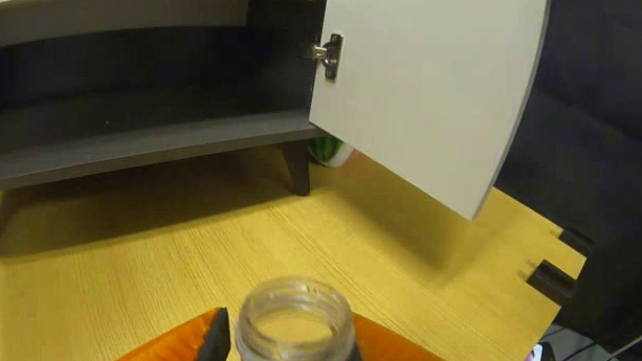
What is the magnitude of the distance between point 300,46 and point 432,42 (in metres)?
0.209

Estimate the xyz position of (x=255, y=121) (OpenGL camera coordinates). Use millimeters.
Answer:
(-72, 74, -359)

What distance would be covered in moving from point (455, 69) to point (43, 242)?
45.3 cm

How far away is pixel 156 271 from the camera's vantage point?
0.951ft

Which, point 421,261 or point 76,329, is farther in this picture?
point 421,261

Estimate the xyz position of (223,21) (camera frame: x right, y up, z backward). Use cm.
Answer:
(-15.9, 30.7, -49.1)

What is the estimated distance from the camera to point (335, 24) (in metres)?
0.309

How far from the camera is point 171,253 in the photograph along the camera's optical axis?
0.313 metres

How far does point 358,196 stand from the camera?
46.1 cm

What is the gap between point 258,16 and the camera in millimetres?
470

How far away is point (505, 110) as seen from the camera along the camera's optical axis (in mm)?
202

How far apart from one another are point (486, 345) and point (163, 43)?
0.633m

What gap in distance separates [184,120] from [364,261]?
0.264m

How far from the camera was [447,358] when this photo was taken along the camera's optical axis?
25.6 cm

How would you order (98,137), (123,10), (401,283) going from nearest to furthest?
(98,137), (401,283), (123,10)

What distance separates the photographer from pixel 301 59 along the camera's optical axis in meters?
0.397

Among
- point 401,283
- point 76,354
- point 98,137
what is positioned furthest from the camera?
point 401,283

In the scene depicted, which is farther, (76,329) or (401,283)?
(401,283)

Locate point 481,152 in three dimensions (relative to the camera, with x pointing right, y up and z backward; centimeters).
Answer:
(11.8, 2.3, -22.6)

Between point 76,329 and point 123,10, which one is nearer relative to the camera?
point 76,329

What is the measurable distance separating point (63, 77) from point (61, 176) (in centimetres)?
27.5

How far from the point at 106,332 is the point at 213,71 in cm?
47.6

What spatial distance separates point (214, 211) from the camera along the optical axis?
1.260ft
